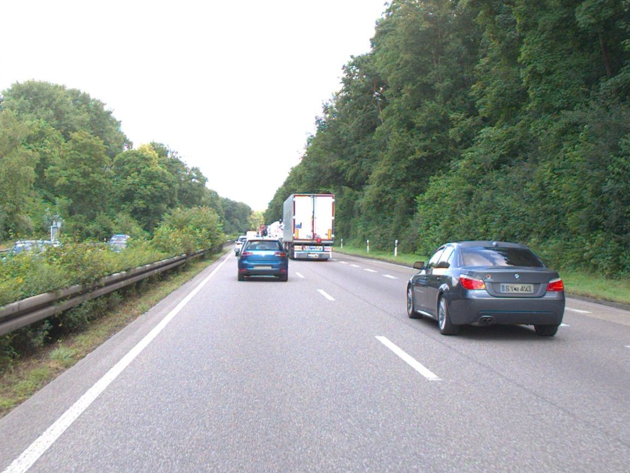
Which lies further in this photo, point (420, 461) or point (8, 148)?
point (8, 148)

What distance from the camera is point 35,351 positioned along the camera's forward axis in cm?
1129

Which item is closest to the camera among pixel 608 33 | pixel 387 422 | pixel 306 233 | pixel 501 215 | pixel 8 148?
pixel 387 422

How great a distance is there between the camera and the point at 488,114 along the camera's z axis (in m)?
53.8

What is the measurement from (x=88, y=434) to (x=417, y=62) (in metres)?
58.5

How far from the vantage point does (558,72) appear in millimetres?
35420

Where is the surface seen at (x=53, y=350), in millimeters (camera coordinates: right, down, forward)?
(-3306, 1379, 10927)

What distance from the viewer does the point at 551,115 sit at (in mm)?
35866

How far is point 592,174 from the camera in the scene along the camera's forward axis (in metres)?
27.7

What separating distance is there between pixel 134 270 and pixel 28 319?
9.18 meters

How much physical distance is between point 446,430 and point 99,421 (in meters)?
2.80

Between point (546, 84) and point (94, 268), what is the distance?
26138 mm

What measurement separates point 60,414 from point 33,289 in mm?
3897

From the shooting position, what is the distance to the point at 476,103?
2136 inches

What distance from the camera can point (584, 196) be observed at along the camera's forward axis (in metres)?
29.1

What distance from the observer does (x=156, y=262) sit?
77.3 ft

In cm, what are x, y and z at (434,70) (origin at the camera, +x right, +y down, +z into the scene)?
(847, -1128, 6288)

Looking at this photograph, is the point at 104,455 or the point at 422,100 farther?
the point at 422,100

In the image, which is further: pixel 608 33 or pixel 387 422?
pixel 608 33

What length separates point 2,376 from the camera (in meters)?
9.20

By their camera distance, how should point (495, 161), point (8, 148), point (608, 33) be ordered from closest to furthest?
point (608, 33), point (495, 161), point (8, 148)

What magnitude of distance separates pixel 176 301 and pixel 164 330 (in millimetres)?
5815

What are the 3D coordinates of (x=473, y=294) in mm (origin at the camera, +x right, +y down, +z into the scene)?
(2249, 789, 12604)
